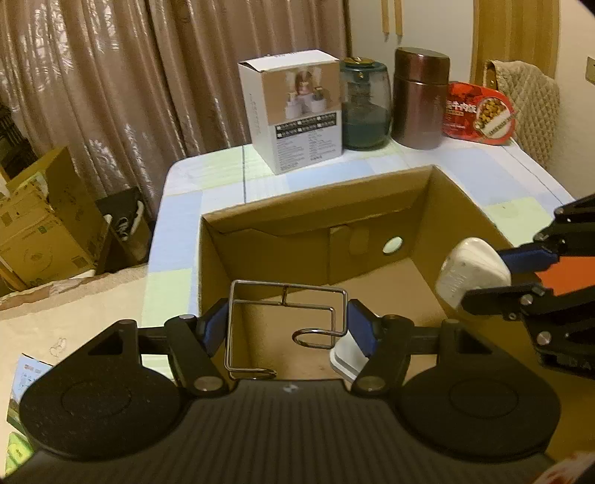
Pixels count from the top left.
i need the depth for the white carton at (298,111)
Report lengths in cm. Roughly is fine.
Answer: 40 centimetres
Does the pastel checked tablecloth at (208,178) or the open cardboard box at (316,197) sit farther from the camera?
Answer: the pastel checked tablecloth
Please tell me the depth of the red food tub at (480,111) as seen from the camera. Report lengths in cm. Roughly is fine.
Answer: 47 centimetres
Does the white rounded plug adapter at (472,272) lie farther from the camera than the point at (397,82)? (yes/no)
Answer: no
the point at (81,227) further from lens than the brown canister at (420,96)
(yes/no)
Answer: yes
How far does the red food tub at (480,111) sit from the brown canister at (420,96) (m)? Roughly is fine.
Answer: 0.19 metres
